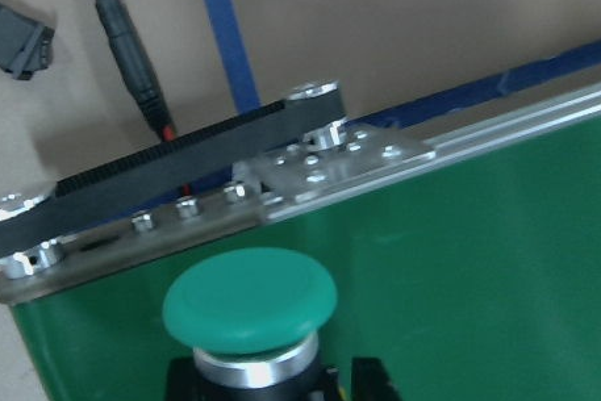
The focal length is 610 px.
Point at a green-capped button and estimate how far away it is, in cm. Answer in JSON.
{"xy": [247, 299], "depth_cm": 14.1}
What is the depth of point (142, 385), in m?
0.181
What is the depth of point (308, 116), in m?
0.201
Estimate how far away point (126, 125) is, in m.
0.235
